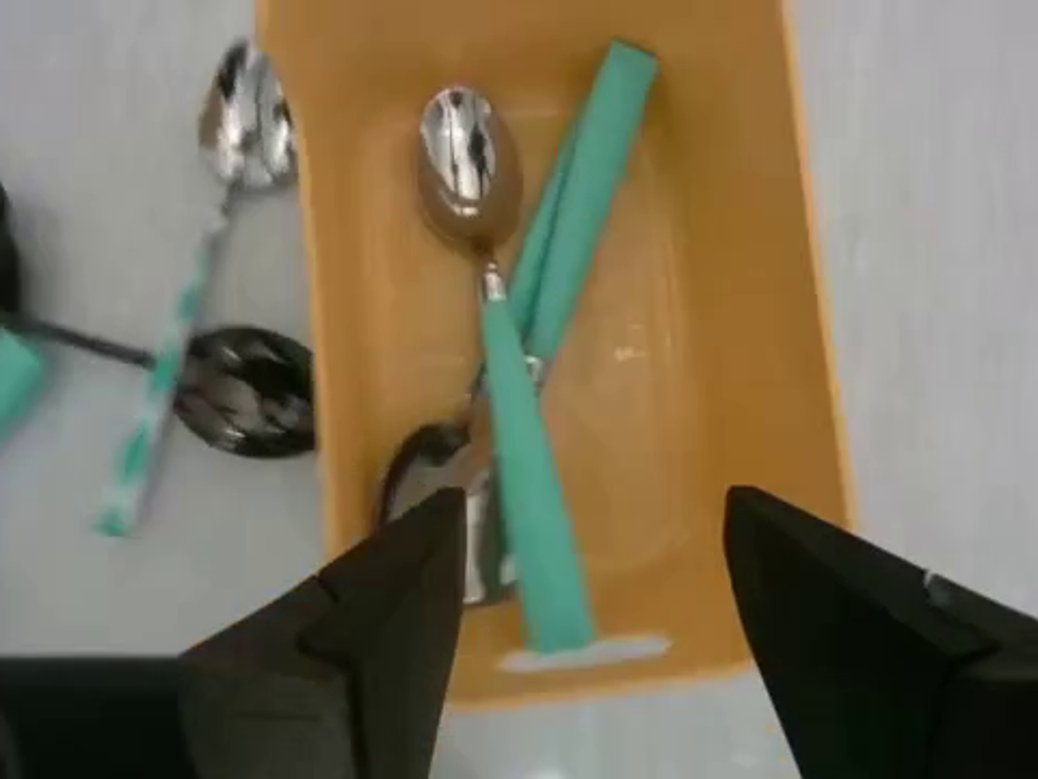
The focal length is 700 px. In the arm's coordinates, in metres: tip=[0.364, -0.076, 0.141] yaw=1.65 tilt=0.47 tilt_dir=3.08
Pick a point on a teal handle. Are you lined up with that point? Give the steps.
Teal handle: pixel (554, 598)
Going straight down, the gripper lands at: (536, 492)
Error right in the image ≈ 0.005 m
Error up in the image ≈ -0.029 m
Image right, in the arm's axes = (cos(yaw), sin(yaw)) = (cos(1.65), sin(1.65)) = (-0.079, 0.997)
Image up, in the arm's axes = (-sin(yaw), cos(yaw)) = (-0.997, -0.079)
Move = error right × image right + error up × image up = 0.005 × (-0.079, 0.997) + (-0.029) × (-0.997, -0.079) = (0.029, 0.007) m
New position = tip + move = (0.364, -0.076) + (0.029, 0.007) = (0.393, -0.069) m
Length of the move = √(0.029² + 0.007²) = 0.030 m
Lined up (within 0.02 m)? 0.030 ≥ 0.02, so no
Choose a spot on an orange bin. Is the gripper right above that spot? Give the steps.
Orange bin: pixel (688, 399)
Going straight down, the gripper lands at: (536, 492)
Error right in the image ≈ 0.060 m
Error up in the image ≈ 0.032 m
Image right, in the arm's axes = (cos(yaw), sin(yaw)) = (cos(1.65), sin(1.65)) = (-0.079, 0.997)
Image up, in the arm's axes = (-sin(yaw), cos(yaw)) = (-0.997, -0.079)
Move = error right × image right + error up × image up = 0.060 × (-0.079, 0.997) + 0.032 × (-0.997, -0.079) = (-0.037, 0.057) m
New position = tip + move = (0.364, -0.076) + (-0.037, 0.057) = (0.327, -0.019) m
Length of the move = √((-0.037)² + 0.057²) = 0.068 m
Lined up (within 0.02 m)? 0.068 ≥ 0.02, so no
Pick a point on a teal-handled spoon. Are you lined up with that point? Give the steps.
Teal-handled spoon: pixel (247, 122)
Going straight down, the gripper lands at: (536, 492)
Error right in the image ≈ -0.097 m
Error up in the image ≈ 0.123 m
Image right, in the arm's axes = (cos(yaw), sin(yaw)) = (cos(1.65), sin(1.65)) = (-0.079, 0.997)
Image up, in the arm's axes = (-sin(yaw), cos(yaw)) = (-0.997, -0.079)
Move = error right × image right + error up × image up = -0.097 × (-0.079, 0.997) + 0.123 × (-0.997, -0.079) = (-0.115, -0.106) m
New position = tip + move = (0.364, -0.076) + (-0.115, -0.106) = (0.249, -0.182) m
Length of the move = √((-0.115)² + (-0.106)²) = 0.156 m
Lined up (within 0.02 m)? 0.156 ≥ 0.02, so no
